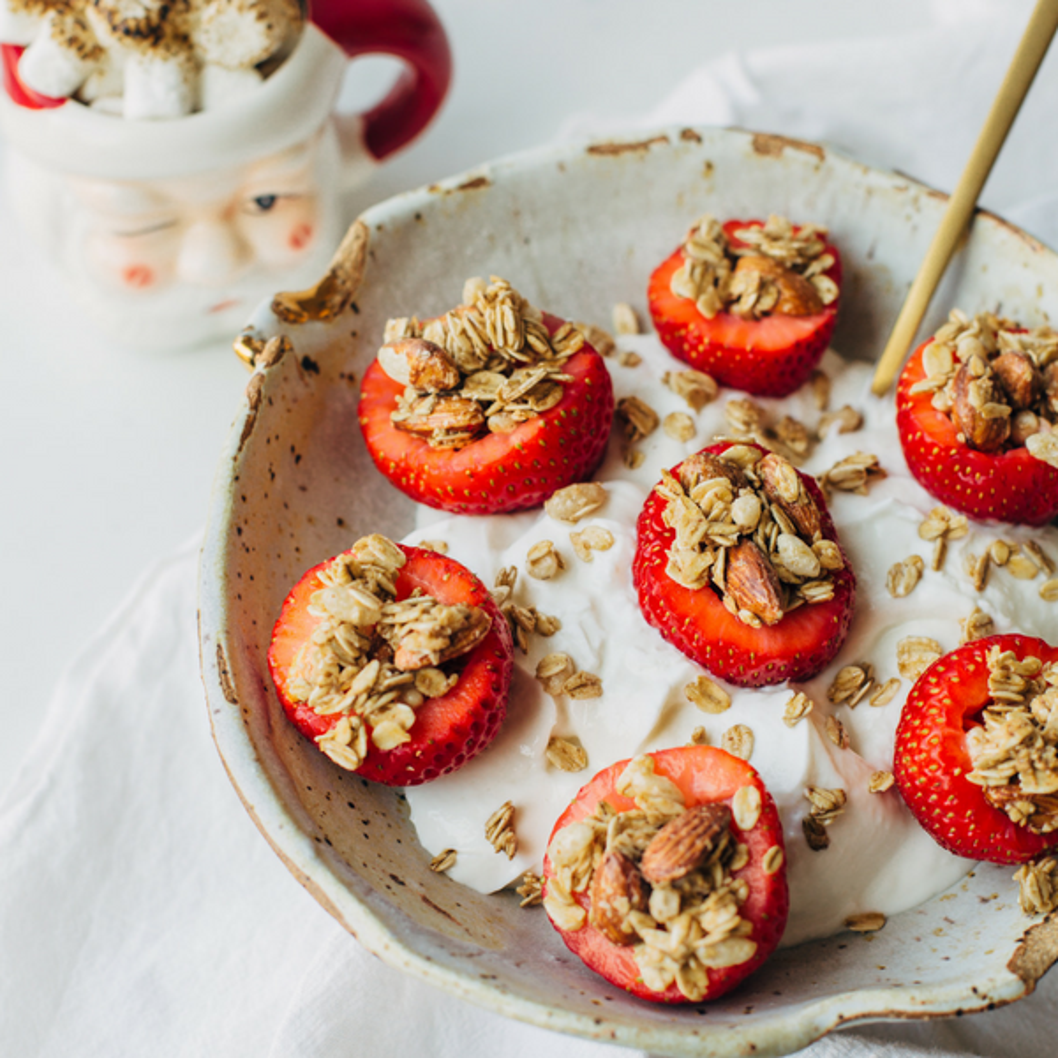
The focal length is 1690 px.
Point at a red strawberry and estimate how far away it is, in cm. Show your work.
Location: (757, 840)
Edges: (648, 998), (725, 752)
Size in the image = √((725 - 648)² + (998 - 752)²) = 258 px
Real size ≈ 3.9 cm
Distance from the camera = focal length × real size / size in the image = 1690 × 3.9 / 258 = 25.5 cm
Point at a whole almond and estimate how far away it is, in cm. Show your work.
Location: (616, 896)
Edges: (616, 942), (618, 852)
Size in the image = √((618 - 616)² + (942 - 852)²) = 90 px
Real size ≈ 1.3 cm
Distance from the camera = focal length × real size / size in the image = 1690 × 1.3 / 90 = 24.4 cm
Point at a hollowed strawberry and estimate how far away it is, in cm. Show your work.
Location: (662, 863)
Edges: (588, 965), (762, 783)
Size in the image = √((762 - 588)² + (965 - 783)²) = 252 px
Real size ≈ 3.7 cm
Distance from the camera = focal length × real size / size in the image = 1690 × 3.7 / 252 = 24.8 cm
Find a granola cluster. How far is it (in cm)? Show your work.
Location: (660, 879)
Edges: (588, 817), (750, 958)
Size in the image = √((750 - 588)² + (958 - 817)²) = 215 px
Real size ≈ 3.1 cm
Distance from the camera = focal length × real size / size in the image = 1690 × 3.1 / 215 = 24.4 cm
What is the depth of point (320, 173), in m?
0.353
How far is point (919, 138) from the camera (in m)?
0.408
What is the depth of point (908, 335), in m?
0.322
